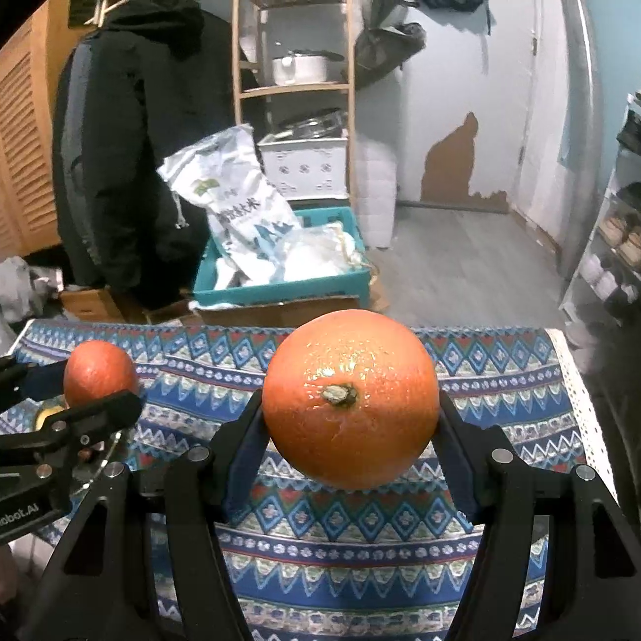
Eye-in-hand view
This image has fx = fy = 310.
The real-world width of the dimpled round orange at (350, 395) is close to 5.7 cm.
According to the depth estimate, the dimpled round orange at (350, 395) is 8.1 cm from the camera.
